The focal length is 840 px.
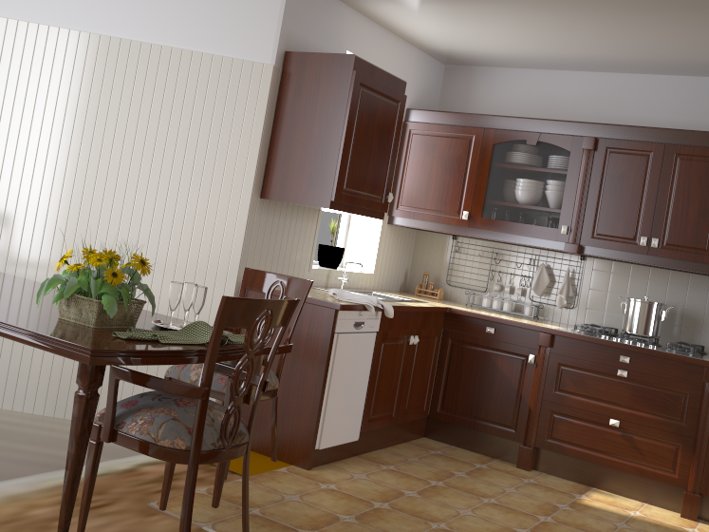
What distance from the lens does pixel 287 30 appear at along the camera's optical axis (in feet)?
14.2

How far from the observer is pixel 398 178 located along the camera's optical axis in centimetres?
549

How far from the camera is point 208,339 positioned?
2.55 m

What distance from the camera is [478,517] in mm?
3804

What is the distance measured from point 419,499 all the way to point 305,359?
845 millimetres

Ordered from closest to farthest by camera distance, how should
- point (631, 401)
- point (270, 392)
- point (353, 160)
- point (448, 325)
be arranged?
point (270, 392)
point (353, 160)
point (631, 401)
point (448, 325)

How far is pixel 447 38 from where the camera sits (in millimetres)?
5106

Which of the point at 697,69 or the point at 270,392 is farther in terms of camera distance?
the point at 697,69

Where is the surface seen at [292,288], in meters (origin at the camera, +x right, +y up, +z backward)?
(-0.25, -0.09, -3.47)

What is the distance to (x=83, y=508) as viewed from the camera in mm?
2437

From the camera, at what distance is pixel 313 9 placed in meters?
4.49

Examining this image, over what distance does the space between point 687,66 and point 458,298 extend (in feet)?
6.82

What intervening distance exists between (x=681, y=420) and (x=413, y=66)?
2.73 metres

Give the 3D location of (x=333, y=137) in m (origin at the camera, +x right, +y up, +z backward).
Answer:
(-0.10, 0.64, -4.15)

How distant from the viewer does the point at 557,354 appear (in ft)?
15.6

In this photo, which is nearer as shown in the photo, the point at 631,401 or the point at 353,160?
the point at 353,160

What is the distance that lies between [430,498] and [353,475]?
1.31ft

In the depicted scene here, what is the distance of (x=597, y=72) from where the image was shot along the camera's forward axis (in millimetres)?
5299

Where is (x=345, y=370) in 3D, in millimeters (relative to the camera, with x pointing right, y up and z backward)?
(-46, -514, -4211)

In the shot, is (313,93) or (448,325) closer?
(313,93)

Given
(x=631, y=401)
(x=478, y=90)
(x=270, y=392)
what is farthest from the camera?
(x=478, y=90)

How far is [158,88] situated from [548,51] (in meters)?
2.33

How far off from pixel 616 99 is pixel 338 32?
1.85 metres
